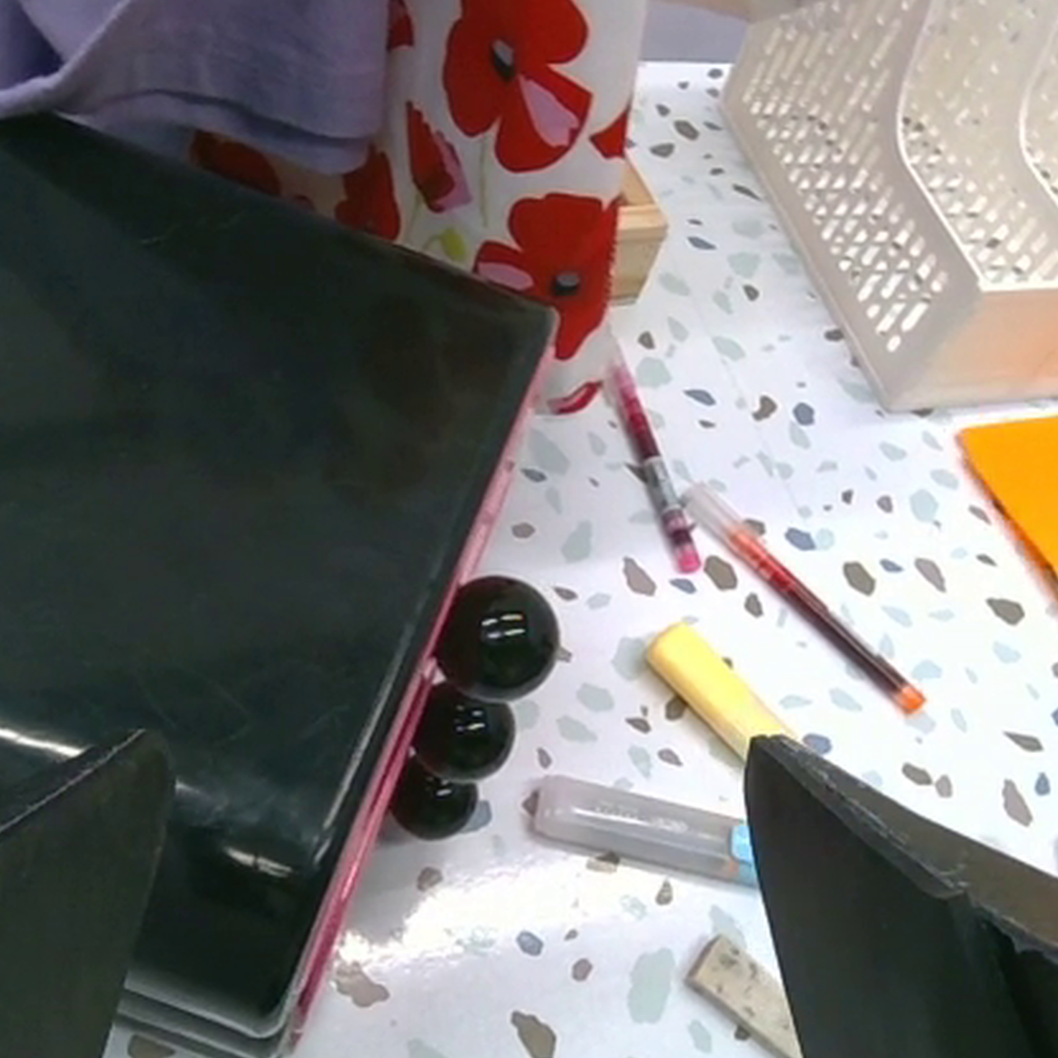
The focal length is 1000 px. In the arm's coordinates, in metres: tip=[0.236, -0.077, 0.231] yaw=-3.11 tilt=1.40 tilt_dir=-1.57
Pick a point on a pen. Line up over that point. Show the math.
Pen: at (717, 518)
Going straight down, the gripper lands at: (358, 1000)
Offset right in the image ~ 0.150 m
Offset up in the image ~ 0.213 m
Image right, in the arm's axes = (cos(yaw), sin(yaw)) = (cos(-3.11), sin(-3.11)) = (-1.000, -0.032)
Image up, in the arm's axes = (-sin(yaw), cos(yaw)) = (0.032, -1.000)
Move = offset right * image right + offset up * image up = 0.150 * (-1.000, -0.032) + 0.213 * (0.032, -1.000) = (-0.143, -0.218) m
Target = tip + move = (0.236, -0.077) + (-0.143, -0.218) = (0.093, -0.295) m
Distance to move = sqrt((-0.143)**2 + (-0.218)**2) = 0.261 m
Lined up to begin with (within 0.02 m)? 0.261 >= 0.02, so no
